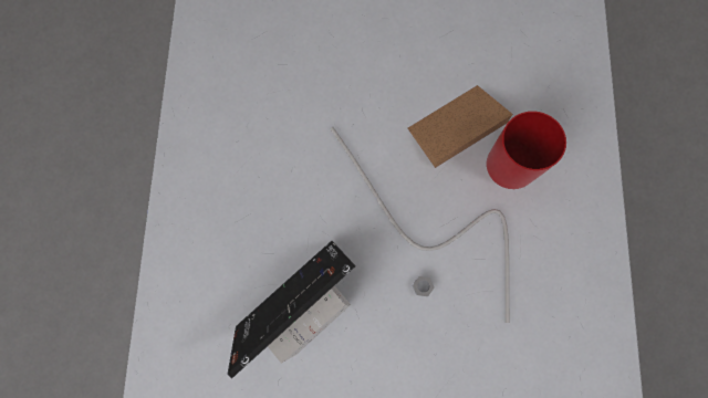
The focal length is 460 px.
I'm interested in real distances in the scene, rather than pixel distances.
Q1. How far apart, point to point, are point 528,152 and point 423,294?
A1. 25.8 cm.

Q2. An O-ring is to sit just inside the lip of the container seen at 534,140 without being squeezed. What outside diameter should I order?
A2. 7.4 cm.

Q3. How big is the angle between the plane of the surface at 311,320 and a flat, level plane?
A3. 0°.

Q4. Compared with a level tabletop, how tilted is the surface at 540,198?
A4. 0°.

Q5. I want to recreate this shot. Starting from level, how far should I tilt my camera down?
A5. 77°.

